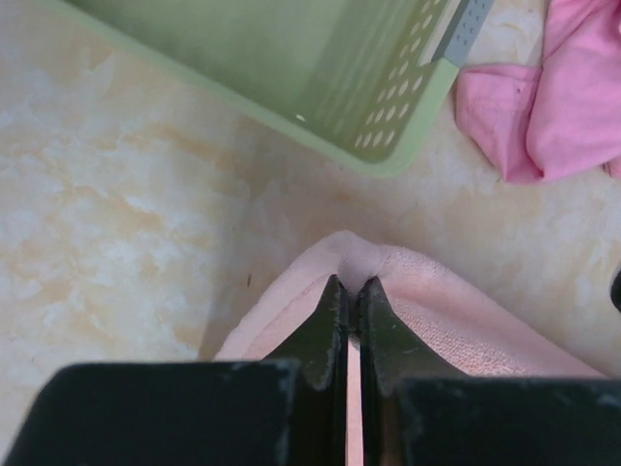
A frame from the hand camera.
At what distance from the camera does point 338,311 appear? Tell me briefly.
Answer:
Estimated at 10.9 cm.
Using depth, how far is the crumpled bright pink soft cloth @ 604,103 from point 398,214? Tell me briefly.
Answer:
15.0 cm or so.
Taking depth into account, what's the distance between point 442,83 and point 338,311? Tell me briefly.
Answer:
Straight line: 13.3 cm.
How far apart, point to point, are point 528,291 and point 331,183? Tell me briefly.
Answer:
Close to 17.4 cm.
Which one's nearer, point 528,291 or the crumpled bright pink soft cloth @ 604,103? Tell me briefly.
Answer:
The crumpled bright pink soft cloth @ 604,103, it seems.
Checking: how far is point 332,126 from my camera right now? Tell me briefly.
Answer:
About 26.8 cm.
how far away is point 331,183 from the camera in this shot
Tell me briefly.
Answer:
Looks like 27.8 cm.
